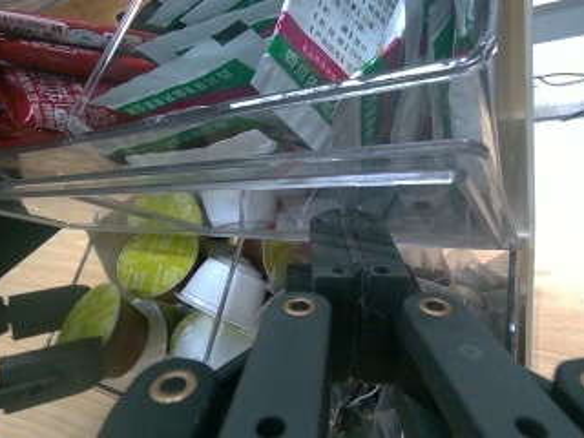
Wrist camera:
Which has more distance from the camera: the box located at column 469, row 172 or the point at column 46, row 22?
=> point at column 46, row 22
Estimate the depth separation of the point at column 219, row 263 relative to the point at column 83, row 57. (in centimeters) Just the number.
=> 8.3
Compute the norm of the vector from the box located at column 469, row 172 to the point at column 245, row 247. (in centimeters) Just the number.
=> 17.9
Taking depth into account, what's the distance between the point at column 422, row 312 and the point at column 83, row 57, in centimeters? Just the number.
=> 14.2
Camera-to-point at column 331, row 19 range, in centimeters? Just the number.
=> 11.5
